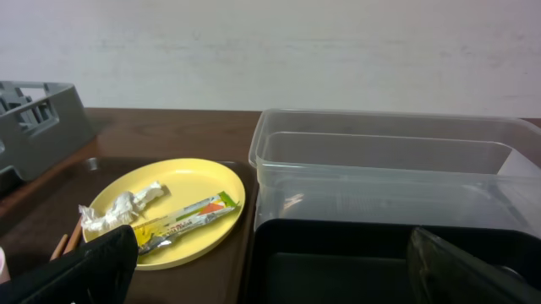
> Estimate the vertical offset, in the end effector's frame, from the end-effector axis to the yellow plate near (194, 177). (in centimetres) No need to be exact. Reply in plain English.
The gripper should go 13 cm down.
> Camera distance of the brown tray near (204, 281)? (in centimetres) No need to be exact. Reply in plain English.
Looks like 27 cm.
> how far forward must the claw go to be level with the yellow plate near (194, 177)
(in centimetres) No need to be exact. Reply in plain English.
About 27 cm along the axis.
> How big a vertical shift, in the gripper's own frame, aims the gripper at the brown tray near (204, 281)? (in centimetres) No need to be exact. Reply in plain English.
Target offset 15 cm down.
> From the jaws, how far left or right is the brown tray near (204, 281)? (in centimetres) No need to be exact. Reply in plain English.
Around 6 cm to the left.
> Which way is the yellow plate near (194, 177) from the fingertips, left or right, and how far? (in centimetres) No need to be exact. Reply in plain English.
Maybe 11 cm to the left.
